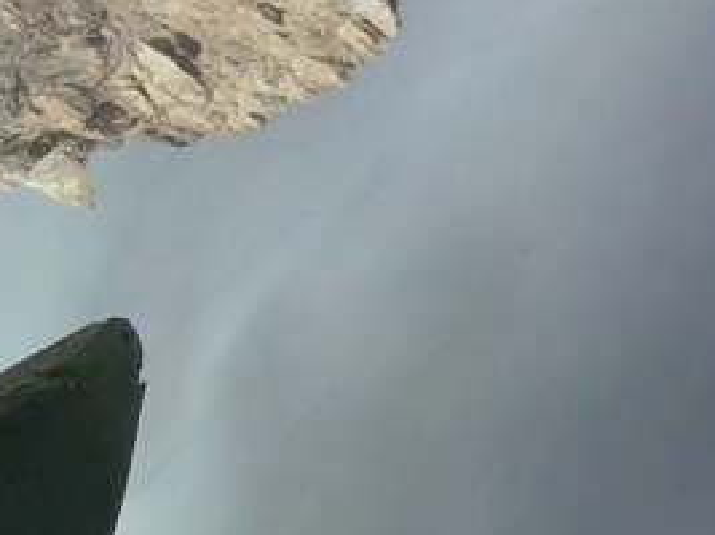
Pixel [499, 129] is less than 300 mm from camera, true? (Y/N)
Y
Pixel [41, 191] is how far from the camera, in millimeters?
193 mm
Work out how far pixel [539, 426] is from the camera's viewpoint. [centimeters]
20.0 cm
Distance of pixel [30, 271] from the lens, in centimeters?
19.4 cm
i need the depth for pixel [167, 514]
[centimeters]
19.9 cm
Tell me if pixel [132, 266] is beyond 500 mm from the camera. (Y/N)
N
